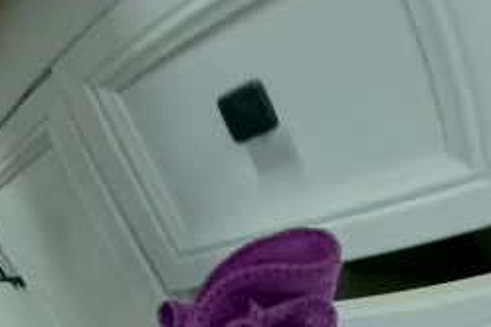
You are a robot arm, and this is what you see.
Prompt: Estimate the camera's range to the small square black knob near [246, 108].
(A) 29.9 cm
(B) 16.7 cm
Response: B

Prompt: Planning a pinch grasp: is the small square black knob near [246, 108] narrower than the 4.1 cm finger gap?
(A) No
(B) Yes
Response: B

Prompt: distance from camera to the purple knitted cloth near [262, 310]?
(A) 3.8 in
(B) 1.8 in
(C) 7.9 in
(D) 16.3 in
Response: A

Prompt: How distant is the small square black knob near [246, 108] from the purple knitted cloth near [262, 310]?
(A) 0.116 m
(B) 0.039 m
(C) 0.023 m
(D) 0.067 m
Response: A

